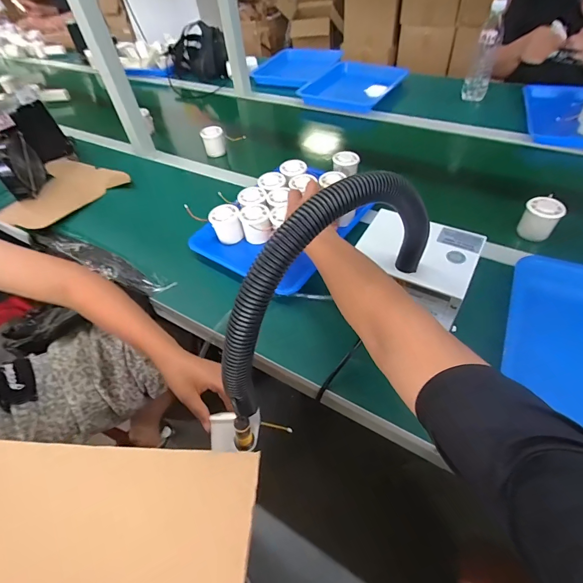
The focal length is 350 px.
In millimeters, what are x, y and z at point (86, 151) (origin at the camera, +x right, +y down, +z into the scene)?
(-557, -379, 945)

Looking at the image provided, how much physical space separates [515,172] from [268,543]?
1.195 m

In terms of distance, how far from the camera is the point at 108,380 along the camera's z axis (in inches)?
28.48

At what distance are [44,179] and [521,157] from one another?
1228 millimetres

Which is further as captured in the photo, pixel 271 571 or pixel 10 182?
pixel 271 571

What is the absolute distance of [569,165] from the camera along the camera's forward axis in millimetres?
833

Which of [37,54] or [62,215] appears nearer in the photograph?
[62,215]

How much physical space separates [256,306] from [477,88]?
3.741 ft

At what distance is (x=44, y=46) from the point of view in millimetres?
1644

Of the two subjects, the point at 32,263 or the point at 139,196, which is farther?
the point at 139,196

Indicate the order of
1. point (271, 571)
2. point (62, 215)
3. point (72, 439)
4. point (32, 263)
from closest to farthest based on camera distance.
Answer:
point (32, 263) → point (72, 439) → point (62, 215) → point (271, 571)

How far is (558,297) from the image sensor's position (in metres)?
0.581

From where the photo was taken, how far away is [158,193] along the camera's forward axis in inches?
31.38

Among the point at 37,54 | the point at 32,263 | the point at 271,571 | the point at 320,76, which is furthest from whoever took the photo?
the point at 37,54

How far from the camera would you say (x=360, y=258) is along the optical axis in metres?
0.424

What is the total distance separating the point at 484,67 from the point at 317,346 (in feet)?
3.243

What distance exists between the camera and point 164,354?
493 mm

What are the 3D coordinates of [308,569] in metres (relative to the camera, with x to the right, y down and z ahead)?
(0.045, 0.727, 0.914)

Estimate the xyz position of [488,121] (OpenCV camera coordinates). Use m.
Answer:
(0.580, -0.500, 1.027)

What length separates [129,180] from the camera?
0.837m

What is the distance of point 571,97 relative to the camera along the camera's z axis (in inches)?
38.99

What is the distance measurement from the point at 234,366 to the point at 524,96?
119.3 cm

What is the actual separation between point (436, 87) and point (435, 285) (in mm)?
950
